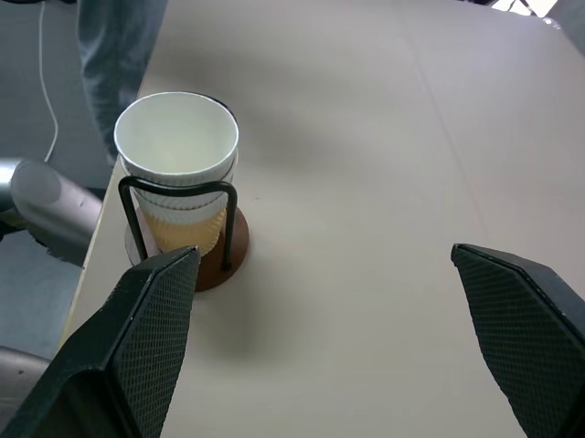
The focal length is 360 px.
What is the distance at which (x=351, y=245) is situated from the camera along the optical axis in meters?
0.341

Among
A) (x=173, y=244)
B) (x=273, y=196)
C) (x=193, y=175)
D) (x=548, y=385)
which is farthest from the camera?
(x=273, y=196)

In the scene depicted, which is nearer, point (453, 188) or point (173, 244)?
point (173, 244)

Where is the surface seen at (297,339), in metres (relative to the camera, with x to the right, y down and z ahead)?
(0.009, 0.096, 0.284)

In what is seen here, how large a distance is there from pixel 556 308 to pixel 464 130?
0.473 meters

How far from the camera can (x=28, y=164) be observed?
45.6 cm

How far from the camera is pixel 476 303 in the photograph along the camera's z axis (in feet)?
0.302

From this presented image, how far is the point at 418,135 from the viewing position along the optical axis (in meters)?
0.450

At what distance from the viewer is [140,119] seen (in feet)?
0.738

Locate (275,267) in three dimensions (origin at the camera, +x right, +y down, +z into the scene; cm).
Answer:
(-0.9, 4.2, 31.4)

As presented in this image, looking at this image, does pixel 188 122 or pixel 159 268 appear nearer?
pixel 159 268

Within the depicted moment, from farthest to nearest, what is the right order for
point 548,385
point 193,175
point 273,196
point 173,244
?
point 273,196 → point 173,244 → point 193,175 → point 548,385

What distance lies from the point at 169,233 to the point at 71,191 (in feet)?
1.096

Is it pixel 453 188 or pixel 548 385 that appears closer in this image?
pixel 548 385

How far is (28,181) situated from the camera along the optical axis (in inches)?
17.69

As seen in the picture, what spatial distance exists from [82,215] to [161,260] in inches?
19.50

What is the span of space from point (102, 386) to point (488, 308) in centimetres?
8.3

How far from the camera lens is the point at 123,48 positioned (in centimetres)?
86.4

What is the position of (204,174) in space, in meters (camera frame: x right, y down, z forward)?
(-0.047, -0.025, 0.206)

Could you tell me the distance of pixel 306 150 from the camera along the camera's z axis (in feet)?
1.300

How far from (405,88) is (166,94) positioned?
15.10 inches

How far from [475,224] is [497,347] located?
34.4 cm

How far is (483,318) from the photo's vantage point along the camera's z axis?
8.9 cm
